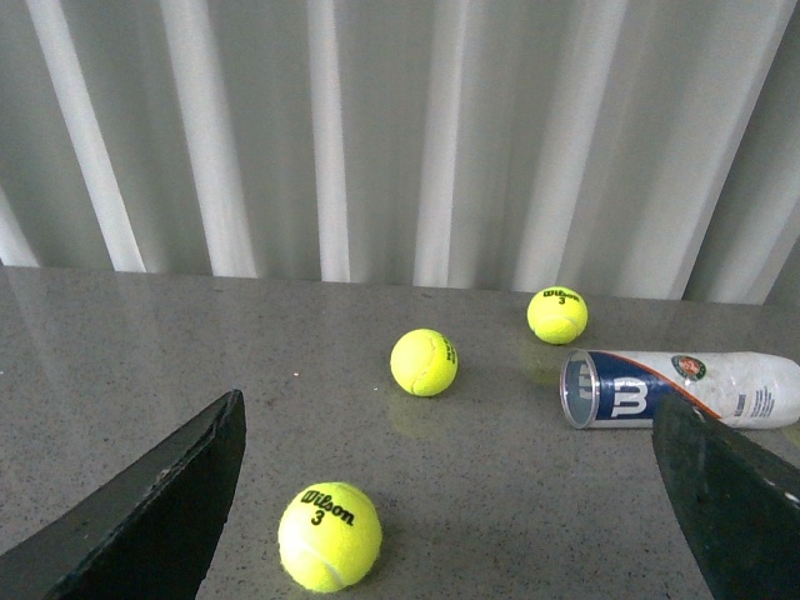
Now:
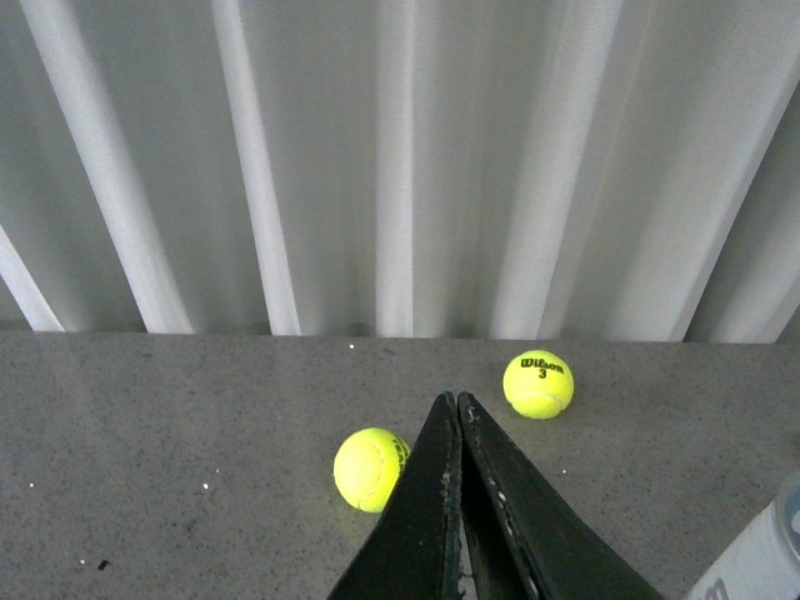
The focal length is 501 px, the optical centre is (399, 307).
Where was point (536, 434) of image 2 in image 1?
[555, 355]
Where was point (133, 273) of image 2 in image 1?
[211, 219]
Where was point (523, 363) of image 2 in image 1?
[545, 293]
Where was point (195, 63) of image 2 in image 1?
[285, 40]
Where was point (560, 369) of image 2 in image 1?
[577, 299]
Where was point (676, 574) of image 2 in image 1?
hidden
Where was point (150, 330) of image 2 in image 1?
[218, 274]
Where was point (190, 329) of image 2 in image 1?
[254, 274]
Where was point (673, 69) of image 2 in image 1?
[669, 55]
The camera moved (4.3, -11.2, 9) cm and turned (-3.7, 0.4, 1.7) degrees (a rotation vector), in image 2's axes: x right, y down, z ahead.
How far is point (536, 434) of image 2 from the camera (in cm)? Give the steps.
Same point in image 1: (555, 355)
Lens distortion: small
With the camera's turn undone = (555, 355) rotated by (3.7, -0.4, -1.7) degrees = (551, 318)
Shift in y = 318 - 434 = -116 px
Pixels from centre = 318 - 307 = 11 px
Depth = (focal length * move down - pixels from centre * move ahead) / shift = (501 * (-11.2) - 11 * 9) / (-116) = (-5611.2 - 99) / (-116) = -5710.2 / (-116) = 49.2 cm
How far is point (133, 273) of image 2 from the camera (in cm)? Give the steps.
Same point in image 1: (211, 219)
Lens distortion: small
With the camera's turn undone = (211, 219) rotated by (3.7, -0.4, -1.7) degrees = (201, 191)
Shift in y = 191 - 273 = -82 px
Pixels from centre = 191 - 307 = -116 px
Depth = (focal length * move down - pixels from centre * move ahead) / shift = (501 * (-11.2) - (-116) * 9) / (-82) = (-5611.2 - (-1044)) / (-82) = -4567.2 / (-82) = 55.7 cm
